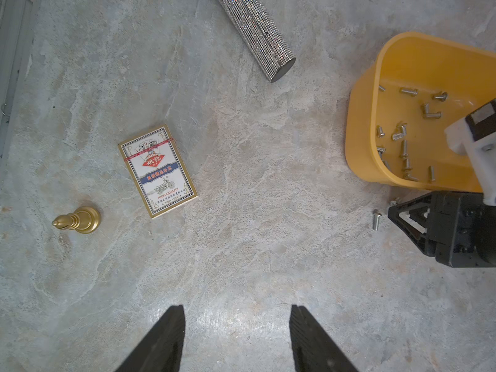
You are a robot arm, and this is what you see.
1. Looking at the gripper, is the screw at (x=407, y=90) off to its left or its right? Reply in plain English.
To center on the screw at (x=407, y=90), the arm must translate right.
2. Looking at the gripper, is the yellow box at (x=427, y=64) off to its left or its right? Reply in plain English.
To center on the yellow box at (x=427, y=64), the arm must translate right.
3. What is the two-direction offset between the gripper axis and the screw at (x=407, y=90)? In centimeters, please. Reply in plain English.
In the tool frame, pointing the fingers straight at the screw at (x=407, y=90) calls for a shift of 23.3 centimeters right and 7.5 centimeters up.
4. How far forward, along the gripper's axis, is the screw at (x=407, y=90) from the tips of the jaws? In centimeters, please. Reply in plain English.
The gripper's remaining advance to be level with the screw at (x=407, y=90) is 25.8 centimeters.
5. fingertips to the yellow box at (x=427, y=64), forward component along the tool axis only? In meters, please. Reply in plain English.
The approach-axis offset between the TCP and the yellow box at (x=427, y=64) is 0.246 meters.
